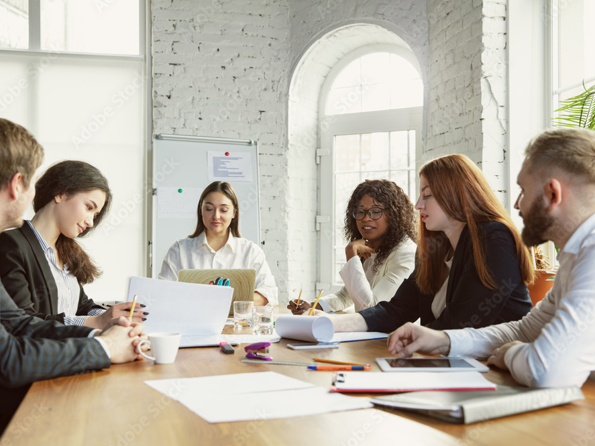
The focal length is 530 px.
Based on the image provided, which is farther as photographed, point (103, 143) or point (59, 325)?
point (103, 143)

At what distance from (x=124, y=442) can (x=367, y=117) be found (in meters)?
4.05

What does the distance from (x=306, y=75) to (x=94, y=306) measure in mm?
3083

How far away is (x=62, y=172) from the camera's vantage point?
1.99 meters

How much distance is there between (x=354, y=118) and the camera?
460 cm

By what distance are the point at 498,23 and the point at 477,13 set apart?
14 cm

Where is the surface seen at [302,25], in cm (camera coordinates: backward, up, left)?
(-448, 166, -4)

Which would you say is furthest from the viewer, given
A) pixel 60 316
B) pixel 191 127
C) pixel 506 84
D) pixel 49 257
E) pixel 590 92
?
pixel 191 127

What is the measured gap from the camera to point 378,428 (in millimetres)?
821

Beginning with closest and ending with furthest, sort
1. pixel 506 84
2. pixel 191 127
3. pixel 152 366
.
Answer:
pixel 152 366 < pixel 506 84 < pixel 191 127

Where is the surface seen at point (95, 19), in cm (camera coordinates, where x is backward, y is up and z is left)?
(-439, 169, 167)

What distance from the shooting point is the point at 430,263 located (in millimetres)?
1931

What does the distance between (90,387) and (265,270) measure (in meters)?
2.07

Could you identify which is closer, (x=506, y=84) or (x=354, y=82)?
(x=506, y=84)

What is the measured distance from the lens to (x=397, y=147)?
14.5ft

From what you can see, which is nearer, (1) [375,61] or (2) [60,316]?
(2) [60,316]

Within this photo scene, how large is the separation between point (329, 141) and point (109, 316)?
11.0ft

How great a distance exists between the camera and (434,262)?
1.93 m

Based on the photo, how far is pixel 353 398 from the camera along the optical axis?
3.19 ft

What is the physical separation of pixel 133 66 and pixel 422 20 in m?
2.32

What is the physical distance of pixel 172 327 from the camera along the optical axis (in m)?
1.64

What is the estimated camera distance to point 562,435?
0.80 m

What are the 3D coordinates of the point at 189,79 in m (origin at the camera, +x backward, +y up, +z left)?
(-4.34, 1.17, 0.88)
